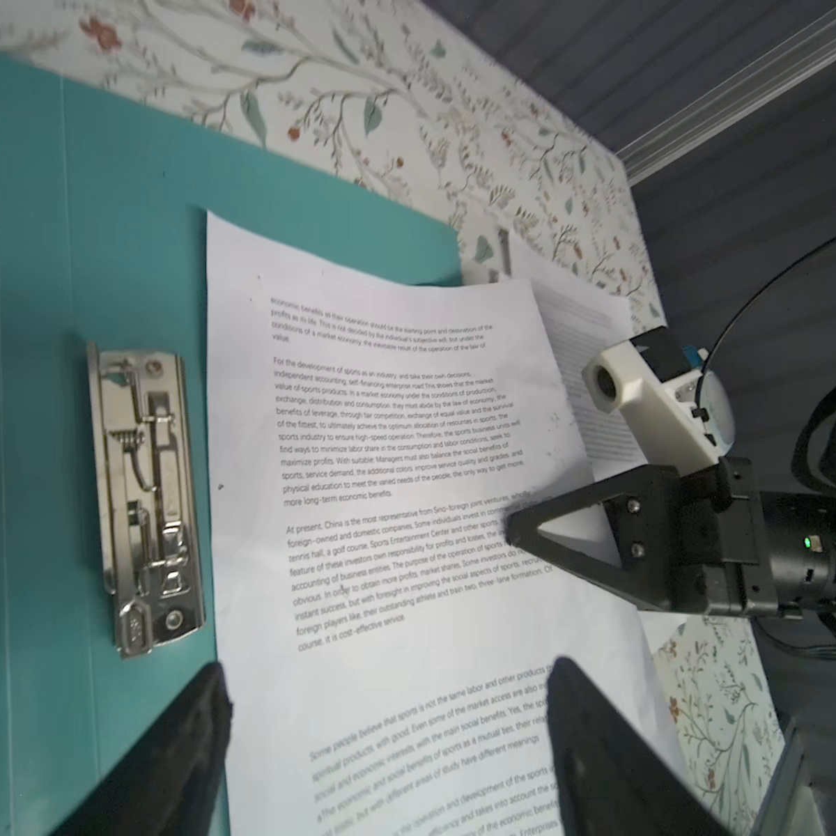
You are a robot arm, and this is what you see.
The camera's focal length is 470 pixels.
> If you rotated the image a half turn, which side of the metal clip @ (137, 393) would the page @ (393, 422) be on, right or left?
left
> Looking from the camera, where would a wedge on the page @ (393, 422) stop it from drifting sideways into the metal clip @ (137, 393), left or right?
left
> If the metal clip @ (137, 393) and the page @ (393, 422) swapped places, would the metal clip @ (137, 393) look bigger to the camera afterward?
no
